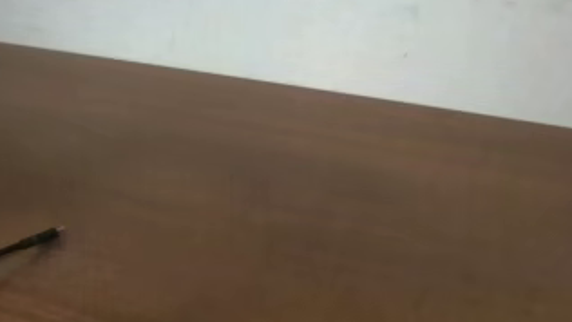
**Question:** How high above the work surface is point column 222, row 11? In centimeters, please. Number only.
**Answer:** 7.5

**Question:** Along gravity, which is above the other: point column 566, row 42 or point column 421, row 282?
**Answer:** point column 566, row 42

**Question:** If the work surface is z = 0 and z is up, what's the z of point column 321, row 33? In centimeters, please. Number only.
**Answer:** 6.3

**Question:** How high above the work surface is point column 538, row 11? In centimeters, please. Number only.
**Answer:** 11.1

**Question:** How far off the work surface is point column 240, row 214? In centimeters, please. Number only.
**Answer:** 0.0

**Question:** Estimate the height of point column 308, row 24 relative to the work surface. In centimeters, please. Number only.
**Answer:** 7.2

